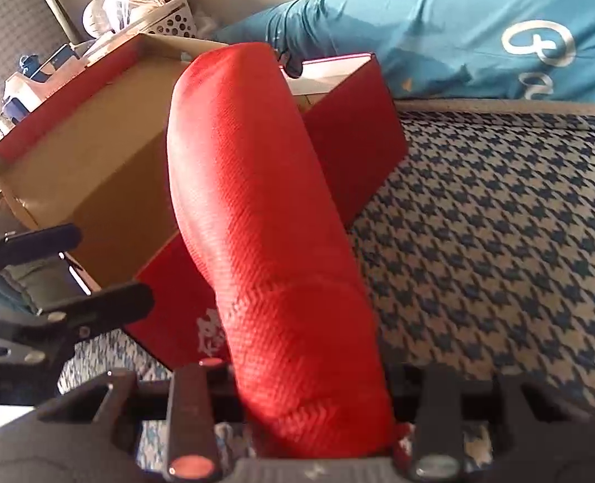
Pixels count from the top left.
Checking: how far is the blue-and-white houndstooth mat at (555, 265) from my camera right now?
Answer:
255 mm
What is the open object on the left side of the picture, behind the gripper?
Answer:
A red cardboard box.
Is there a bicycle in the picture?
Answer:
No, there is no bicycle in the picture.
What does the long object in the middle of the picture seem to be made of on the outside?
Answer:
It seems to be made of ribbed red fabric.
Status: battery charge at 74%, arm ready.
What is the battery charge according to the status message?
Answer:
The battery charge is 74%.
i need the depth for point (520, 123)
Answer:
383 mm
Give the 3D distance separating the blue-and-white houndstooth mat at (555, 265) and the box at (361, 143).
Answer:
209 mm
